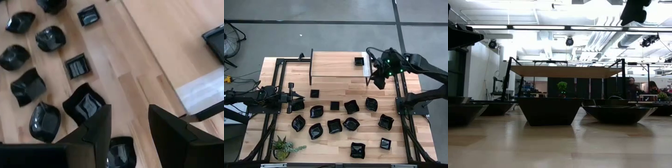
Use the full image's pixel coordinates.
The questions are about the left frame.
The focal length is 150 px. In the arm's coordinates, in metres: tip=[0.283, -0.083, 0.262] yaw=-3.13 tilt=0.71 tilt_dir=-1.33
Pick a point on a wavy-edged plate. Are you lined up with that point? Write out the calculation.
Wavy-edged plate: at (84, 104)
Where the gripper would land if lowered straight down: (143, 127)
Error right in the image ~ -0.142 m
Error up in the image ~ 0.056 m
Image right, in the arm's axes = (cos(yaw), sin(yaw)) = (cos(-3.13), sin(-3.13)) = (-1.000, -0.012)
Image up, in the arm's axes = (-sin(yaw), cos(yaw)) = (0.012, -1.000)
Move = error right * image right + error up * image up = -0.142 * (-1.000, -0.012) + 0.056 * (0.012, -1.000) = (0.143, -0.054) m
Target = tip + move = (0.283, -0.083) + (0.143, -0.054) = (0.426, -0.137) m
Length of the move = sqrt(0.143**2 + (-0.054)**2) = 0.153 m
Lined up (within 0.02 m)? 0.153 >= 0.02, so no
